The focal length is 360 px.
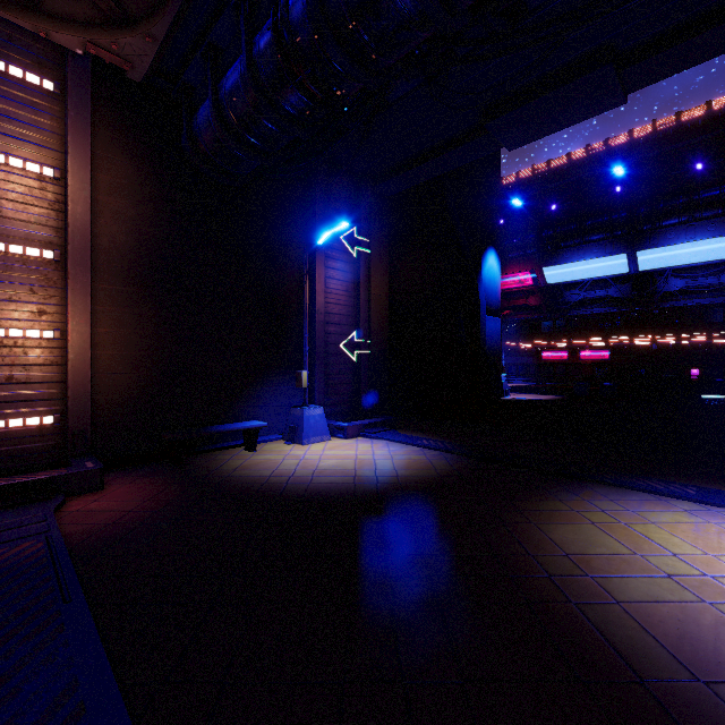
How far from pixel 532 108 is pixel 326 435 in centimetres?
1044

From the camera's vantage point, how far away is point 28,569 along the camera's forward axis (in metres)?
4.02

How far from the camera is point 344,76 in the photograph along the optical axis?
20.6 feet

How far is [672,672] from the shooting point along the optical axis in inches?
109

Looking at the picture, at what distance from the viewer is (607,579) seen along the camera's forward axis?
13.0ft

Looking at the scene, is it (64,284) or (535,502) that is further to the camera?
(64,284)

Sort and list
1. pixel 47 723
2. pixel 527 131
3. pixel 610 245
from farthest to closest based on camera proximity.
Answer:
pixel 610 245
pixel 527 131
pixel 47 723

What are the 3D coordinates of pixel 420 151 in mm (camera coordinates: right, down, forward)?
(1917, -6944, 11914)

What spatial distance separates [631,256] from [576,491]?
65.4 ft

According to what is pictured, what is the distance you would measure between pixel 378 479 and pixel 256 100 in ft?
25.4

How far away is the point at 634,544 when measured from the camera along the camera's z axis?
186 inches

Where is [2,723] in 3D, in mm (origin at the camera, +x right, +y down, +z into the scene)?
(-2283, 2290, 2301)

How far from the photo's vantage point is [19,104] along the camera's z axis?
282 inches

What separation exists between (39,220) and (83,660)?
26.9 ft

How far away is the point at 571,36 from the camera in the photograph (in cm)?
773

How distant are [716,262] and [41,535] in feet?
91.3

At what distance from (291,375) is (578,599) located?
959 cm

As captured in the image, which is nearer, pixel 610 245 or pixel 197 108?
pixel 197 108

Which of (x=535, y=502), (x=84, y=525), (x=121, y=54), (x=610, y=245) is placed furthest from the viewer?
(x=610, y=245)

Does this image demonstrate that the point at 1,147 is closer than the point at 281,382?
Yes

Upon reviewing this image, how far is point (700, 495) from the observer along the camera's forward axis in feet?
20.5

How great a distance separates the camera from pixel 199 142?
8.87m

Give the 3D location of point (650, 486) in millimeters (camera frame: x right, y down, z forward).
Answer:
(5325, 2291, 6695)
